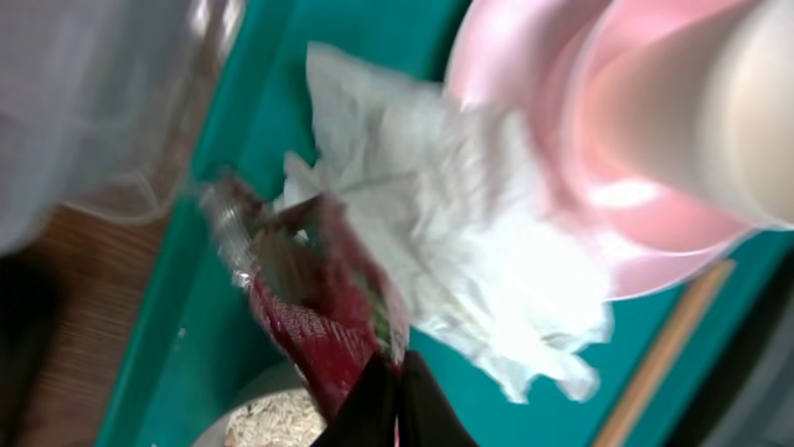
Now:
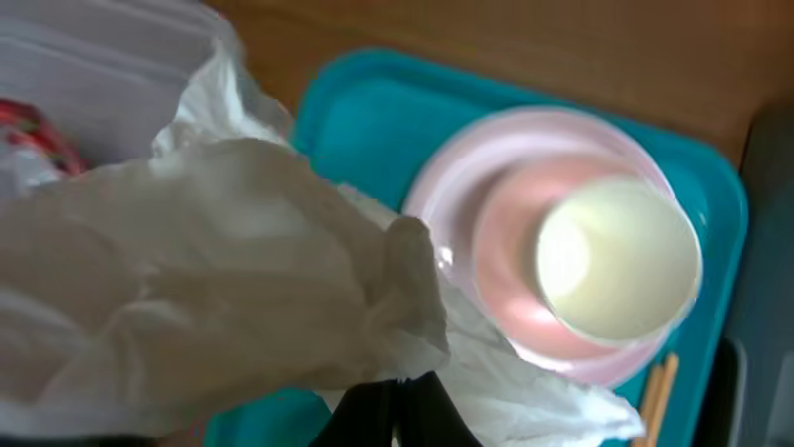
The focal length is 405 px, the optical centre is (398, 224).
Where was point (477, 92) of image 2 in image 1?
out of view
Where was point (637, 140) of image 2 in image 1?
out of view
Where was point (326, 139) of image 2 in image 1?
out of view
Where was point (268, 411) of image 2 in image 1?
[220, 275]
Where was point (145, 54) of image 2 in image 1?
out of view
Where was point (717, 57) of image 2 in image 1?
out of view
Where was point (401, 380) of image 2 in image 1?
on the gripper
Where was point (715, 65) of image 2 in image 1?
out of view
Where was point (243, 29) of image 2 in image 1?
out of view
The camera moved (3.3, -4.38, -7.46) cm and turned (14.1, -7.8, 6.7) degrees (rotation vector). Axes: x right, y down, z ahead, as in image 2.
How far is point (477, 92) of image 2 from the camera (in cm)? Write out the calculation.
In image 1: out of view, so can't triangulate
Estimated depth ≈ 27.2 cm
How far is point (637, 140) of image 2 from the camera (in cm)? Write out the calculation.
In image 1: out of view, so can't triangulate
Estimated depth ≈ 27.5 cm
